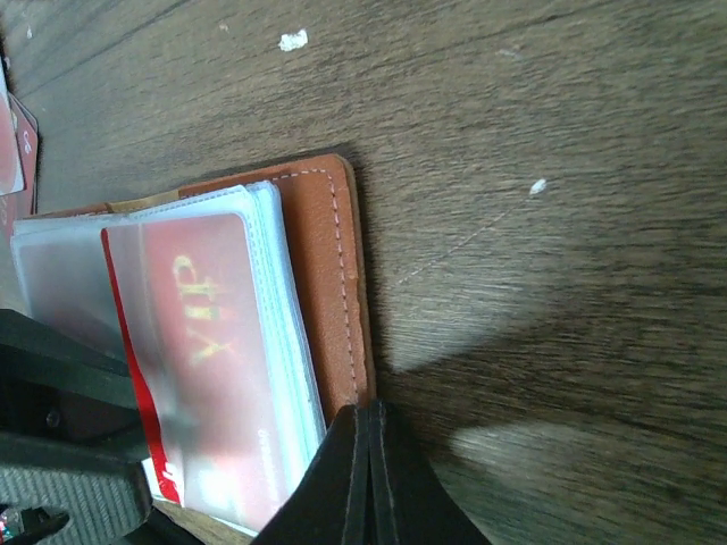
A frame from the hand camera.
Operator: What forward distance along the gripper's pointing direction separates the fingertips from the red VIP card located at (26, 133), in mm? Number only.
Robot: 135
Operator: The red VIP card located at (26, 133) on the left side of the tool? Yes or no?
Robot: Yes.
